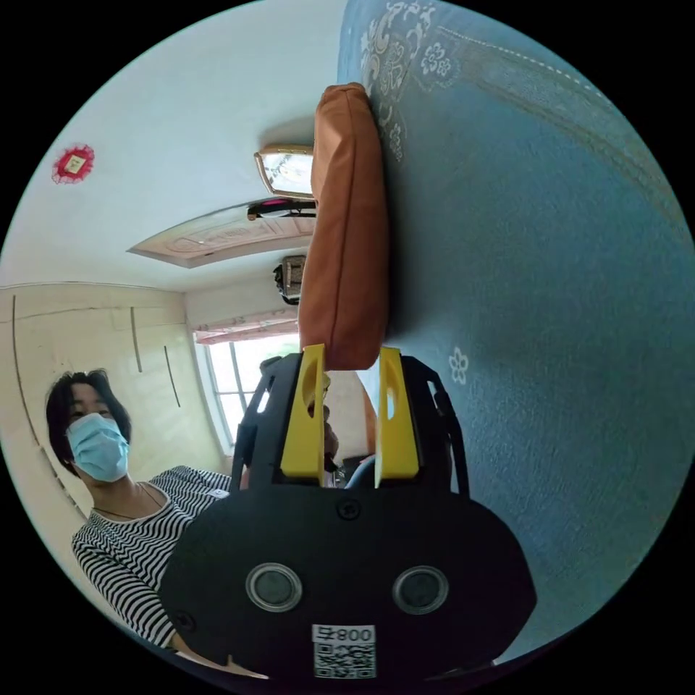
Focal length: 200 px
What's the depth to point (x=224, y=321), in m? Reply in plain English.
The range from the camera to point (x=224, y=321) is 2.54 m.
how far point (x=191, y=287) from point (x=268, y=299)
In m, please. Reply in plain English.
The distance of point (x=191, y=287) from point (x=268, y=299) is about 1.17 m.
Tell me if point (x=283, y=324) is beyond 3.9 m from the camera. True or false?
False.
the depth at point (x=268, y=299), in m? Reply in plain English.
Measured from the camera, point (x=268, y=299) is 2.53 m away.
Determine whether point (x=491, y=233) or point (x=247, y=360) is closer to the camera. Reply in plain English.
Between point (x=491, y=233) and point (x=247, y=360), the one that comes first in depth is point (x=491, y=233).
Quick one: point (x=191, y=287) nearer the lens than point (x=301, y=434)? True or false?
False.
